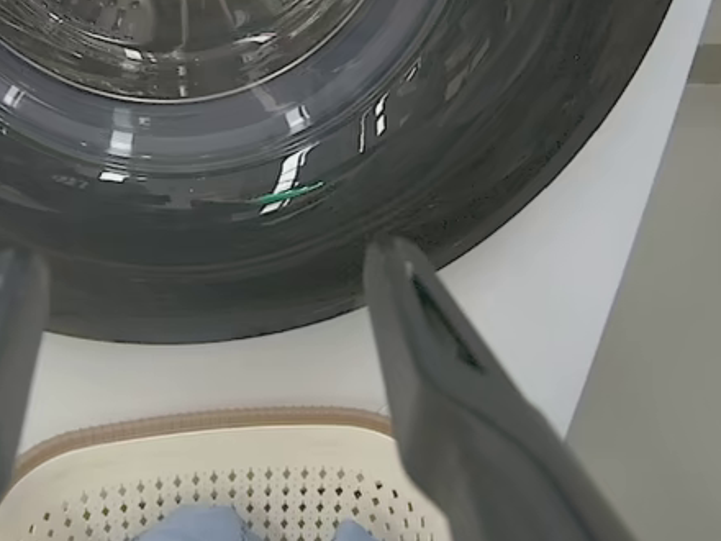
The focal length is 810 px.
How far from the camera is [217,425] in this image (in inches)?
20.54

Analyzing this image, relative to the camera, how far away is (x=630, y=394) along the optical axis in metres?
0.77

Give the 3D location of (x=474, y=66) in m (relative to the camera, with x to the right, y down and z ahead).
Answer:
(0.057, -0.100, 0.401)

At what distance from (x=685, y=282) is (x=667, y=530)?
1.075 ft

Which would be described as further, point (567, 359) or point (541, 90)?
point (567, 359)

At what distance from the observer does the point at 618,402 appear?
0.76 metres

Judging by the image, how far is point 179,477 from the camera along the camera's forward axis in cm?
53.0

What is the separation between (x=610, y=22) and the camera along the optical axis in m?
0.38

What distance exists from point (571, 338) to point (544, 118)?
0.690 feet

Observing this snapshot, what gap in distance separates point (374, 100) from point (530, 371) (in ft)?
0.81

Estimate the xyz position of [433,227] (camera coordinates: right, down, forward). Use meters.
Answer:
(0.037, -0.023, 0.436)

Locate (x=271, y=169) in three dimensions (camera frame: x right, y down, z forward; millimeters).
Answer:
(-48, -53, 431)

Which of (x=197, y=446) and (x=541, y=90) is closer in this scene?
(x=541, y=90)

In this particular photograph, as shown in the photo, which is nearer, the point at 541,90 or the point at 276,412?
the point at 541,90

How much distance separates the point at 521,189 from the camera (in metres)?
0.43

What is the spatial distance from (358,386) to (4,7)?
0.33m

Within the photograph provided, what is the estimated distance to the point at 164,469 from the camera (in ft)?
1.71

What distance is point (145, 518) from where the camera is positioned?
53.7cm

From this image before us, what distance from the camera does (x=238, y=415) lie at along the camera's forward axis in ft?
1.73

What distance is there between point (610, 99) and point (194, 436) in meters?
0.32

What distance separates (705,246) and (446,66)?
2.158 feet
